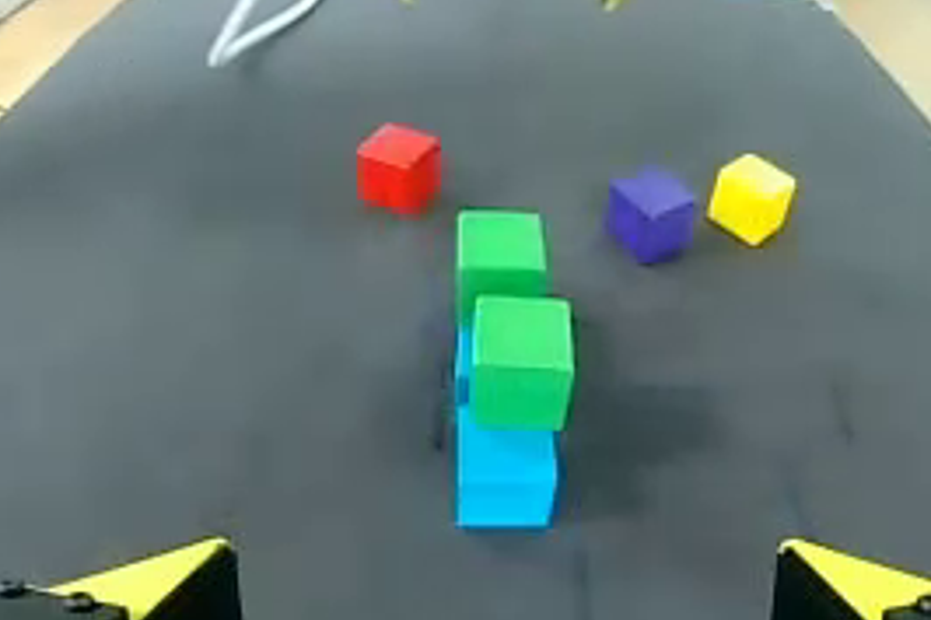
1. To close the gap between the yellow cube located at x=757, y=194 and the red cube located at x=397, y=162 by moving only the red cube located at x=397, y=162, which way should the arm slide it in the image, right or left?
right
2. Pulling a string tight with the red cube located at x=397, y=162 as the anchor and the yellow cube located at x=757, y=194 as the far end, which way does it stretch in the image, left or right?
right
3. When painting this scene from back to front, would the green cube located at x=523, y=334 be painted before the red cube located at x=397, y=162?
no
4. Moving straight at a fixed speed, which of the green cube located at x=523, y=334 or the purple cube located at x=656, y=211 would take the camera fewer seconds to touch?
the green cube
